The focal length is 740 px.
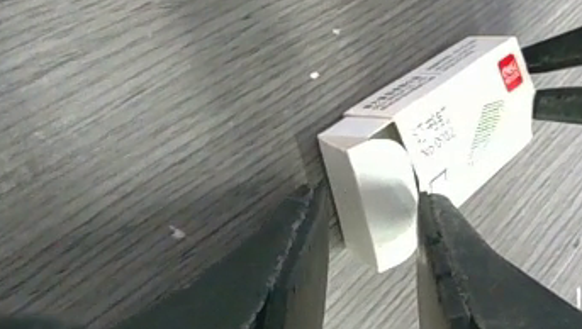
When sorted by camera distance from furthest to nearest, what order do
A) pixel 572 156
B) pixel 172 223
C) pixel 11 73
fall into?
1. pixel 572 156
2. pixel 172 223
3. pixel 11 73

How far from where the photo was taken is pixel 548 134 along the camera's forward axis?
238 mm

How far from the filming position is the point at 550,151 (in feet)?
0.789

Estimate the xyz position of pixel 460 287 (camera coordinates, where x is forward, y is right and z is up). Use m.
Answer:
(0.090, 0.021, -0.015)

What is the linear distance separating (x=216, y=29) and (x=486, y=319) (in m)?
0.079

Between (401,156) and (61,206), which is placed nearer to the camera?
(61,206)

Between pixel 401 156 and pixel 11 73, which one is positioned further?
pixel 401 156

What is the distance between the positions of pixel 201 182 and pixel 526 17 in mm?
132

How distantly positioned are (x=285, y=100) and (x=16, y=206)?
5.7 cm

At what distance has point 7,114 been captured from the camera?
11.1 centimetres

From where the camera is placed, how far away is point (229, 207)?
143 millimetres

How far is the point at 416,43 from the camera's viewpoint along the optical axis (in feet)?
0.591

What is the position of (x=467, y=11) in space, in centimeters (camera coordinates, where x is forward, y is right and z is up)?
(19.6, 4.9, 4.2)

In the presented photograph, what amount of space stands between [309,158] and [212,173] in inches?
1.01

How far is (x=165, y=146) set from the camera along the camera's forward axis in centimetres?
13.1

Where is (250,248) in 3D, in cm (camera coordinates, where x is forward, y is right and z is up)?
(10.9, -0.5, -1.2)

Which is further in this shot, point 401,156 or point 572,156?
point 572,156

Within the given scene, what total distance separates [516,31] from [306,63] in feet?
0.305

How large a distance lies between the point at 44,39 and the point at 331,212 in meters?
0.072

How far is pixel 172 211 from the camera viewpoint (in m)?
0.134

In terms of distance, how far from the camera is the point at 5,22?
0.110 meters

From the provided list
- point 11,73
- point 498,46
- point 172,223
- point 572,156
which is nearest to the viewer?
point 11,73

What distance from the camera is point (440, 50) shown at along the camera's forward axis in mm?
188
